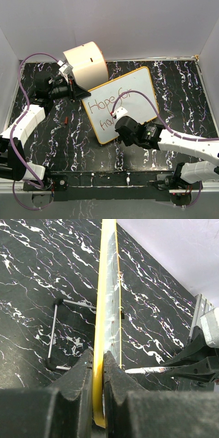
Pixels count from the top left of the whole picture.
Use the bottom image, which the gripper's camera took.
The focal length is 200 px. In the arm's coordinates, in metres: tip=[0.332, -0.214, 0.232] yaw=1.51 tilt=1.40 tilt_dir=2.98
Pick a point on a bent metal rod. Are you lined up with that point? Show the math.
Bent metal rod: at (53, 327)
Where the gripper would land if lowered straight down: (97, 353)
Gap right in the image ≈ 0.024 m (measured parallel to the ground, though from here the point appears left of the landing spot)
Gap up in the image ≈ 0.137 m
Image right, in the arm's axes = (cos(yaw), sin(yaw)) = (cos(1.51), sin(1.51)) = (0.061, 0.998)
Image up, in the arm's axes = (-sin(yaw), cos(yaw)) = (-0.998, 0.061)
Move = gap right · image right + gap up · image up = 0.024 · (0.061, 0.998) + 0.137 · (-0.998, 0.061) = (-0.135, 0.032) m
Target = tip + move = (0.332, -0.214) + (-0.135, 0.032) = (0.197, -0.182) m
Distance to move = √((-0.135)² + 0.032²) = 0.139 m
Lined up (within 0.02 m)? 0.139 ≥ 0.02, so no
